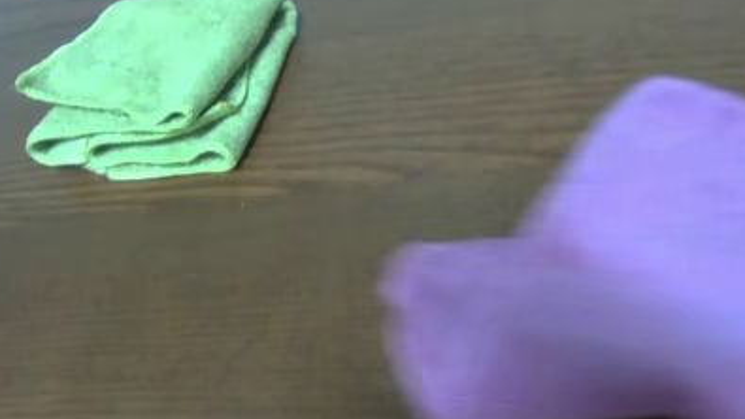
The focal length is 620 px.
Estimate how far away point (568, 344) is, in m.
0.237
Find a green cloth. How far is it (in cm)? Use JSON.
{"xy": [155, 83], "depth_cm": 35.6}
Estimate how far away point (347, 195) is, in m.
0.309
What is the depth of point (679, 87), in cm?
31.9
